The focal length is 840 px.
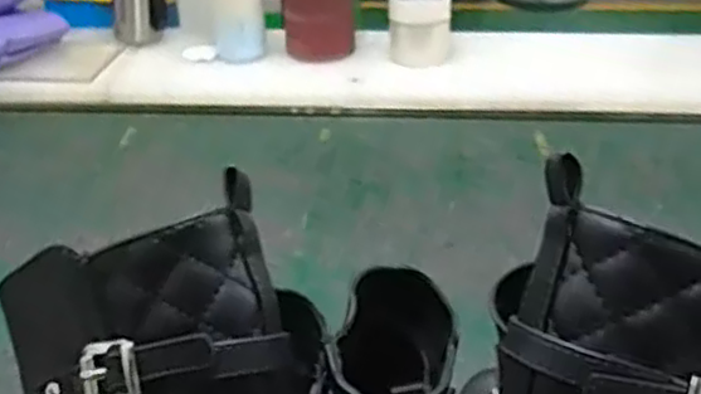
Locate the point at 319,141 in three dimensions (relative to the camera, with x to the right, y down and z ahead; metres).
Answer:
(-0.041, -0.072, 1.077)

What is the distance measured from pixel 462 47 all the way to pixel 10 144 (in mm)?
634

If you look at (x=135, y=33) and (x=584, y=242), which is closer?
(x=584, y=242)

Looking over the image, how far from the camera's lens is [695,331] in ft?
0.719

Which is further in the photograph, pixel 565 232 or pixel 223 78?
pixel 223 78

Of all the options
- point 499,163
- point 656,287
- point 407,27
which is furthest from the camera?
point 407,27

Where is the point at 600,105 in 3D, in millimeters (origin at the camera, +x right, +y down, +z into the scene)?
(335, -123, 1122)

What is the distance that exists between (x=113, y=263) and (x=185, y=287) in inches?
0.92

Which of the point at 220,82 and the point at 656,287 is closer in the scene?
the point at 656,287

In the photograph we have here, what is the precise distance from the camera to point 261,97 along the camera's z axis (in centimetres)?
114.9

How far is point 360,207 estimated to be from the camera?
0.928 meters

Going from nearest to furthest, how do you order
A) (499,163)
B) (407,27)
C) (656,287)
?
1. (656,287)
2. (499,163)
3. (407,27)

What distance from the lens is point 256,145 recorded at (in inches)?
42.08

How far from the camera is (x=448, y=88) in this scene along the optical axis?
114.3 cm

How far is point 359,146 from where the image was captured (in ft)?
3.505

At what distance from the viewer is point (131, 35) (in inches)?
49.61

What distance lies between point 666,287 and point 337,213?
2.295 ft

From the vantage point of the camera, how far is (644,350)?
0.222m

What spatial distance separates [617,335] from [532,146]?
32.95 inches

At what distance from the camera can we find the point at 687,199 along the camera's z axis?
0.931 m

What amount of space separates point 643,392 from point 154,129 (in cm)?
93.9

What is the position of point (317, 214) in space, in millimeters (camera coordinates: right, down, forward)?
(-36, 19, 910)

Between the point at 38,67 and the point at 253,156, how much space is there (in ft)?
1.238
